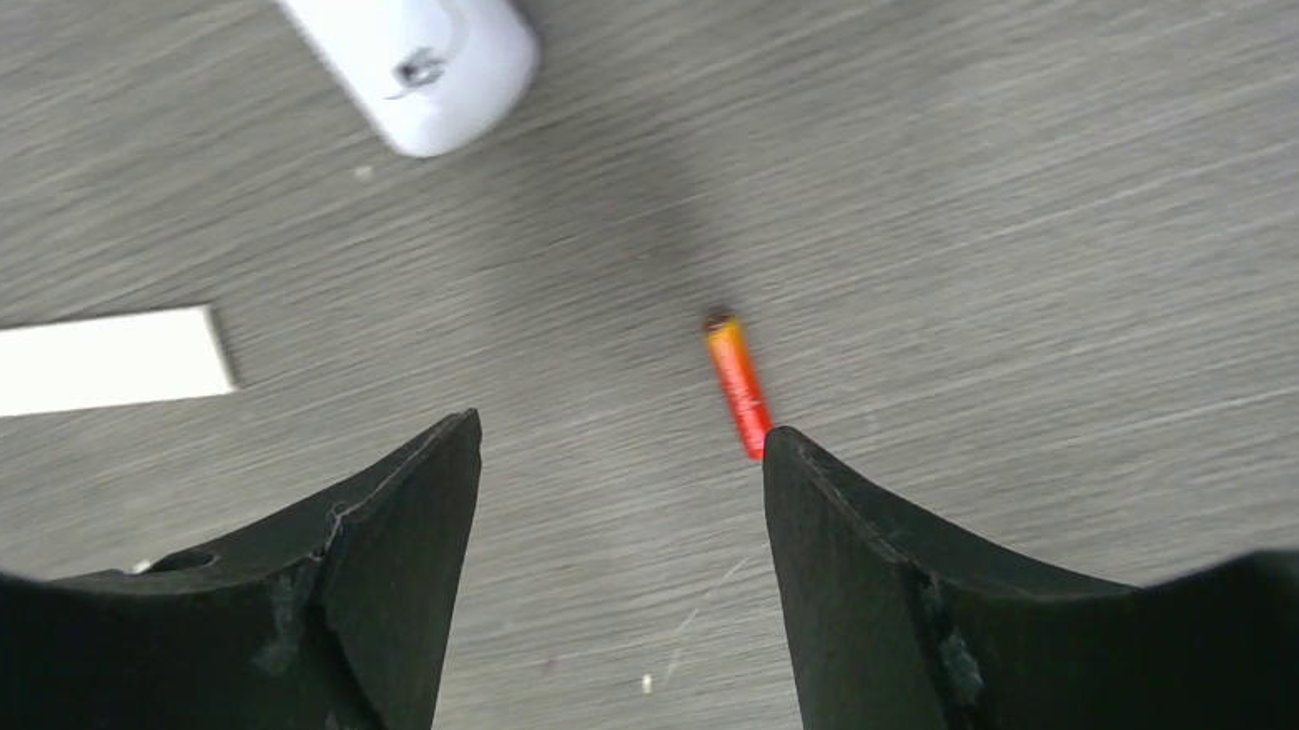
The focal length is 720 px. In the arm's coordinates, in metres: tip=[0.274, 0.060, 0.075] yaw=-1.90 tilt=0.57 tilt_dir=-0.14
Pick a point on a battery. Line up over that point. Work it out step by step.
Battery: at (737, 386)
Going straight down, the gripper lands at: (648, 344)
Offset right in the picture ≈ 0.026 m
Offset up in the picture ≈ -0.009 m
Picture right, in the arm's axes = (cos(yaw), sin(yaw)) = (cos(-1.90), sin(-1.90)) = (-0.323, -0.946)
Picture up, in the arm's axes = (-sin(yaw), cos(yaw)) = (0.946, -0.323)
Move = offset right × picture right + offset up × picture up = 0.026 × (-0.323, -0.946) + (-0.009) × (0.946, -0.323) = (-0.017, -0.022) m
Goal = tip + move = (0.274, 0.060) + (-0.017, -0.022) = (0.257, 0.038) m
Length of the move = √((-0.017)² + (-0.022)²) = 0.028 m
Lined up to begin with (within 0.02 m)? 0.028 ≥ 0.02, so no
